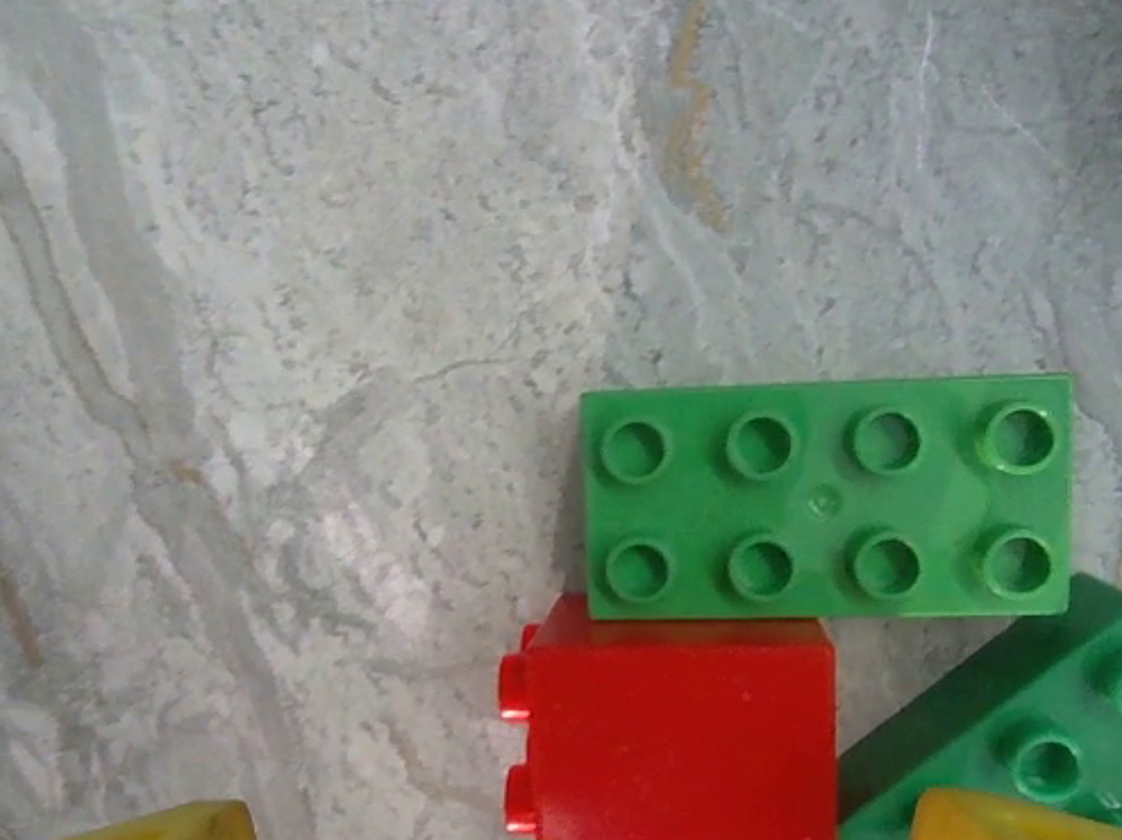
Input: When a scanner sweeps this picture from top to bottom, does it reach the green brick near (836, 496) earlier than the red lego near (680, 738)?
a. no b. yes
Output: b.
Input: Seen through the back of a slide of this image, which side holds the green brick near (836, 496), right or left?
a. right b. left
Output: b.
